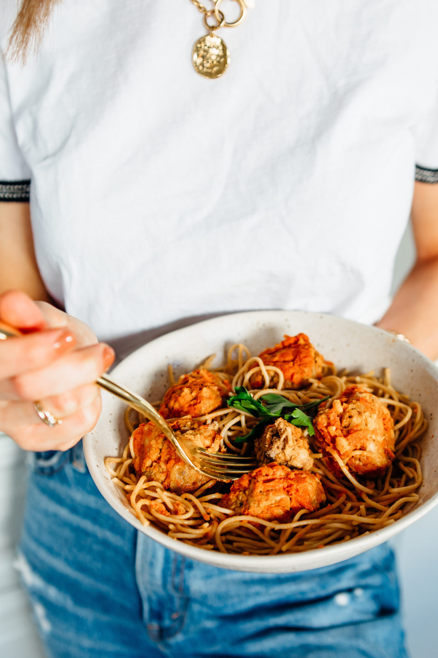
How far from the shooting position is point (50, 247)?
74 cm

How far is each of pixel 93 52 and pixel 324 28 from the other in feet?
0.74

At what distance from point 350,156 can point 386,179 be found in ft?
0.16

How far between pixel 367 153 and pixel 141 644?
580 millimetres

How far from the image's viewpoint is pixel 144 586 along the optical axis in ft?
2.34

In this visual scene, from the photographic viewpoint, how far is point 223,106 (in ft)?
2.31

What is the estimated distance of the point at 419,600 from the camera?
51.2 inches

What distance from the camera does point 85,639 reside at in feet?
2.68

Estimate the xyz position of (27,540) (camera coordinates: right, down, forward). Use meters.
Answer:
(-0.22, 0.25, 0.84)

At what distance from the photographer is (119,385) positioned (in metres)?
0.56

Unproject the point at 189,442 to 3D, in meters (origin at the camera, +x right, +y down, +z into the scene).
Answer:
(-0.02, 0.09, 0.60)

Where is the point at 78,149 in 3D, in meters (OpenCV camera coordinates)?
(-0.14, -0.17, 0.71)

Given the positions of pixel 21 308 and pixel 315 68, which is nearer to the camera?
pixel 21 308

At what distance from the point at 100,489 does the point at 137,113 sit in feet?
1.19

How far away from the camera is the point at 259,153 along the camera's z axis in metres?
0.71

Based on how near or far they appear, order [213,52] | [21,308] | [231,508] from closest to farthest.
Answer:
[21,308] → [231,508] → [213,52]

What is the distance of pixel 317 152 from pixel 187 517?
364 mm

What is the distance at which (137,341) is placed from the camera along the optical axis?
2.55 ft

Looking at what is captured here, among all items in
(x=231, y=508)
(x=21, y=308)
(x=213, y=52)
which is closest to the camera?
(x=21, y=308)

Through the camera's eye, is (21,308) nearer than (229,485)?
Yes

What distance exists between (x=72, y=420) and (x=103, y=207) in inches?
10.4

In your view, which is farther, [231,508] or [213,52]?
[213,52]

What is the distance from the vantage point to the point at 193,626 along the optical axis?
0.72m
